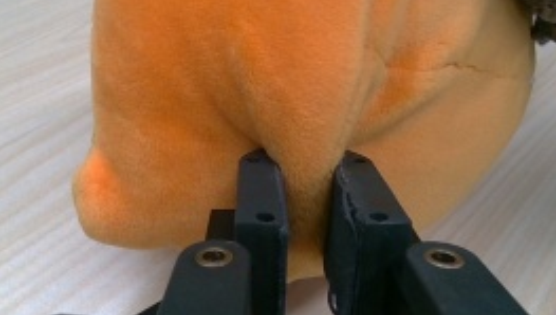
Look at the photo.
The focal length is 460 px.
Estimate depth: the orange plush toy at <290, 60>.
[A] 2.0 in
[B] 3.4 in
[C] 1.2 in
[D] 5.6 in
[B] 3.4 in
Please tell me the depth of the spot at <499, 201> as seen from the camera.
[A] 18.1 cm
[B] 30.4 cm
[A] 18.1 cm
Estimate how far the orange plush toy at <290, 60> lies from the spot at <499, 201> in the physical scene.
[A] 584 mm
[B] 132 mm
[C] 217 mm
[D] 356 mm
[B] 132 mm
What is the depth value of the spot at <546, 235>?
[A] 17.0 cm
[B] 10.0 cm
[A] 17.0 cm
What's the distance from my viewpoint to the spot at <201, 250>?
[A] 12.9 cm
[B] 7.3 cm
[B] 7.3 cm
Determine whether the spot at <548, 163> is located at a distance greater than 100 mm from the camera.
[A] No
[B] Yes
[B] Yes
